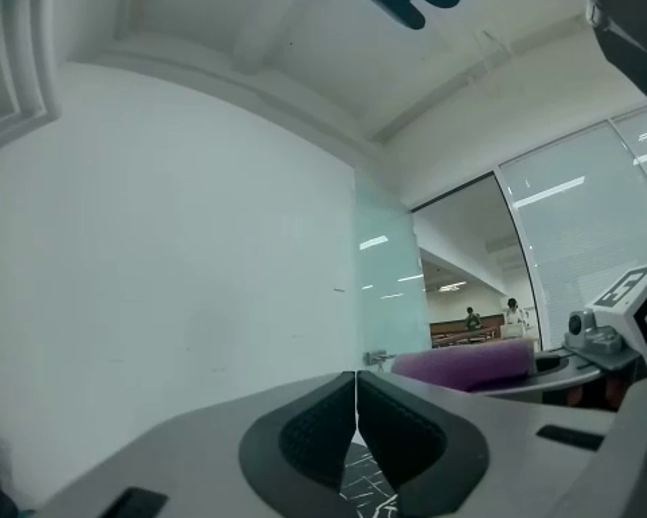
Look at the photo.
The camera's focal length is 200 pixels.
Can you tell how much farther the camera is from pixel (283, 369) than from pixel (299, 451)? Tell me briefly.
81.8 cm farther.
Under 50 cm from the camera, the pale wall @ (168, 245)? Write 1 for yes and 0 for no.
0
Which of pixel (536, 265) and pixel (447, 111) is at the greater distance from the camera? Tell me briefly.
The more distant is pixel (447, 111).
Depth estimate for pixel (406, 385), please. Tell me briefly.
About 7.8 cm from the camera.
